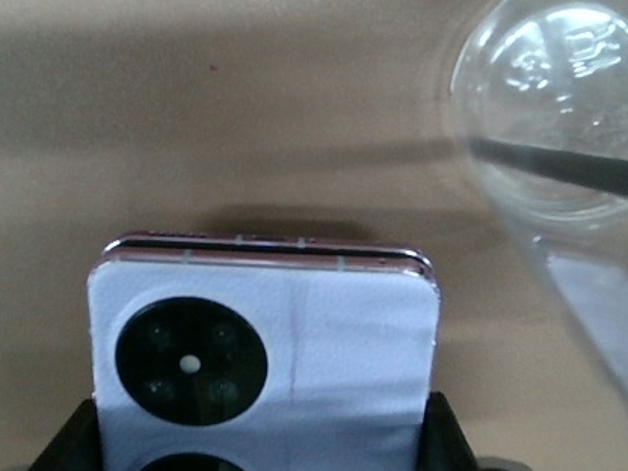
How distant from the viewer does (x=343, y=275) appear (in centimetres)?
11.9

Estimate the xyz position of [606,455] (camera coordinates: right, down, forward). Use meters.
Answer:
(0.089, 0.067, 0.184)

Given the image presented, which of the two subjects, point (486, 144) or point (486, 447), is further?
point (486, 447)

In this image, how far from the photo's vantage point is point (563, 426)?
0.179 meters

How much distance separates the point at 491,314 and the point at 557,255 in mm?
24

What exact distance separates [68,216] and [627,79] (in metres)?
0.143

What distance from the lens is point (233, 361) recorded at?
125 mm

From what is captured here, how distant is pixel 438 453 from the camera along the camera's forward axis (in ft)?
0.411

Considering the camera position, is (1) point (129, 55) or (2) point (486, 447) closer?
(1) point (129, 55)

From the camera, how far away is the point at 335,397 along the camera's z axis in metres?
0.130

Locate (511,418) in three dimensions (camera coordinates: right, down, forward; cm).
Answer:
(5.8, 5.4, 17.7)

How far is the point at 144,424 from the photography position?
13.1cm

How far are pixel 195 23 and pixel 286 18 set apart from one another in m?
0.021

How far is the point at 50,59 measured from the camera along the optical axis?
13.3 centimetres

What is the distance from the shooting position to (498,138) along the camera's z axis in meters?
0.147

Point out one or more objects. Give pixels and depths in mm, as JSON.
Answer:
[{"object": "cup", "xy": [572, 104], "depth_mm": 144}, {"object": "phone", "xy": [267, 391], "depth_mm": 129}]

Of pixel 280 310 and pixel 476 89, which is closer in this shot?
pixel 280 310

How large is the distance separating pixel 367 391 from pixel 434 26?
0.085 metres
